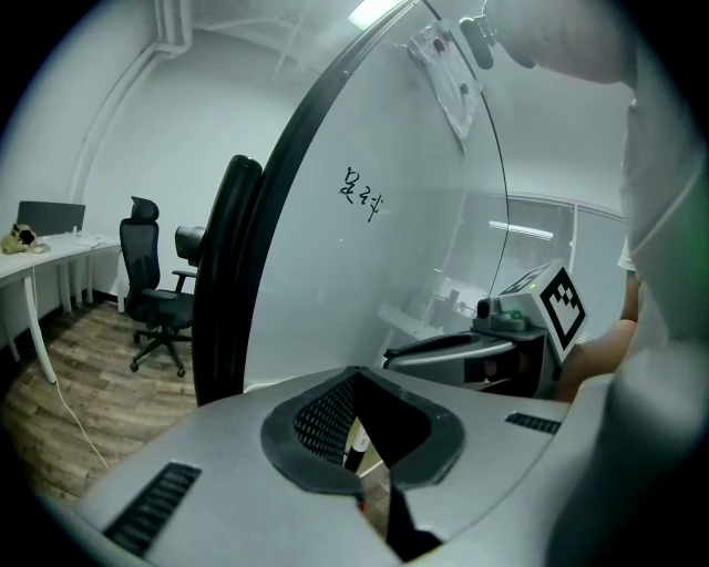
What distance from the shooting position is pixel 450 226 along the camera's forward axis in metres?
0.258

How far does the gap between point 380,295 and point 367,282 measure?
0.030m

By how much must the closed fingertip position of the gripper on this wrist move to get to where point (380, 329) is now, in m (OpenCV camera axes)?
(0.026, 0.006, 0.105)

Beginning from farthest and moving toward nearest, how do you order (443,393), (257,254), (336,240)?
1. (336,240)
2. (257,254)
3. (443,393)

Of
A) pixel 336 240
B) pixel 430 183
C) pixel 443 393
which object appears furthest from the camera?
pixel 430 183

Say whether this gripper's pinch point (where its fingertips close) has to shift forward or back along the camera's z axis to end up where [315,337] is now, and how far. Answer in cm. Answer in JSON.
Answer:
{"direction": "forward", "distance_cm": 4.2}

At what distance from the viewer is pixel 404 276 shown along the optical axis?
21.2 centimetres

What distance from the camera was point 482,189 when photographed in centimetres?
33.2

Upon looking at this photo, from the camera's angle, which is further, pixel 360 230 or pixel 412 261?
pixel 412 261

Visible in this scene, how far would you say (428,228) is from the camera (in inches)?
8.46

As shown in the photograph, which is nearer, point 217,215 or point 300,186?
point 217,215

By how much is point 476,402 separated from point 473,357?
6.1cm

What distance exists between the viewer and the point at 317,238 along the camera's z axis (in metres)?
0.124

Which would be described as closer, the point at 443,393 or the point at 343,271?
the point at 443,393

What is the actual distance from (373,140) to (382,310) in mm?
184

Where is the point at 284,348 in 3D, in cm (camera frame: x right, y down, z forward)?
(-6.1, 5.5, 13.4)

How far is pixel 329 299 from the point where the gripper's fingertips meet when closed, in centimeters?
6.3

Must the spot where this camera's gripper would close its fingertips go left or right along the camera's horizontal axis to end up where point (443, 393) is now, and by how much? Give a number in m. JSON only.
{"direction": "right", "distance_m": 0.032}

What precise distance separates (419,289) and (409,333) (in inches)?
3.24

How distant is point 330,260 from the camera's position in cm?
13.8

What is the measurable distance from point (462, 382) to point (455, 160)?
31.7 cm

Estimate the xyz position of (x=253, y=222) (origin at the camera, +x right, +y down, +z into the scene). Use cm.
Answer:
(-6.2, -3.9, 9.1)

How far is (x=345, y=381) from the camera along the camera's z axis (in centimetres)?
9.3

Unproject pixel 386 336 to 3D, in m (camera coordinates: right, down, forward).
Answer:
(0.045, 0.073, 0.229)

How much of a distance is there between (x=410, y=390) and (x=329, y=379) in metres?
0.047

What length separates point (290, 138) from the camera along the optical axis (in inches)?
3.38

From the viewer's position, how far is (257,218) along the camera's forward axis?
92 mm
